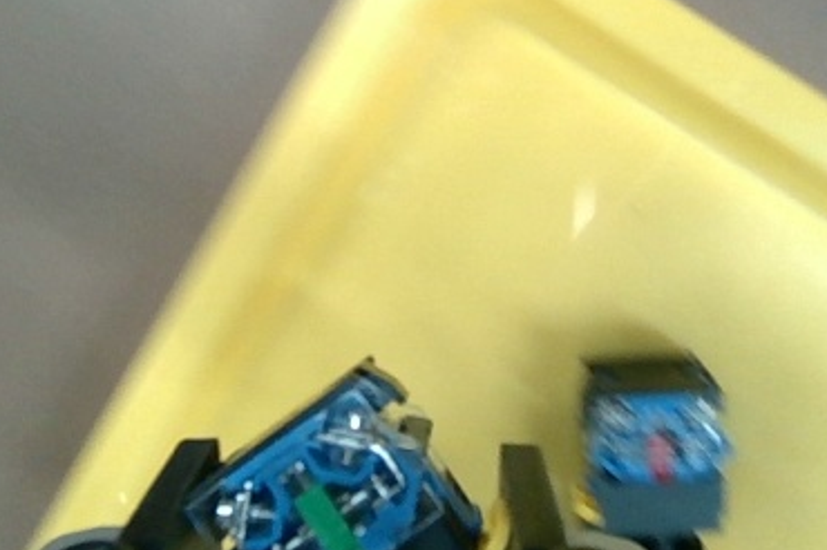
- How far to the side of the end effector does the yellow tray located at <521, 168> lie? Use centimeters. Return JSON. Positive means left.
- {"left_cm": -3.9}
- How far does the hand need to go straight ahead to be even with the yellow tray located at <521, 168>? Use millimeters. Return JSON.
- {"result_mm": 83}
